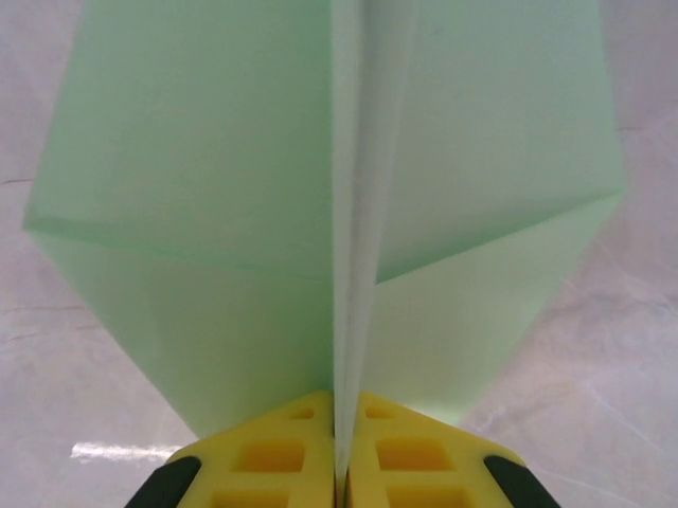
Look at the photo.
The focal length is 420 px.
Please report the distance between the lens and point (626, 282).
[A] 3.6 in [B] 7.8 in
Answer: [A] 3.6 in
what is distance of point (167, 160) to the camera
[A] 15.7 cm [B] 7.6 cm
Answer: [B] 7.6 cm
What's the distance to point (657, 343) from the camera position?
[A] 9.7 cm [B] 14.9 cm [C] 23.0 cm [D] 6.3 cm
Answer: [A] 9.7 cm
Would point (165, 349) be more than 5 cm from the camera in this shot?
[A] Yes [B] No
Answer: [A] Yes
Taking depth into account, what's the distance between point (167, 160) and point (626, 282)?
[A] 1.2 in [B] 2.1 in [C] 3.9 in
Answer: [C] 3.9 in
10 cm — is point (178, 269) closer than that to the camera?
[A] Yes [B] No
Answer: [A] Yes
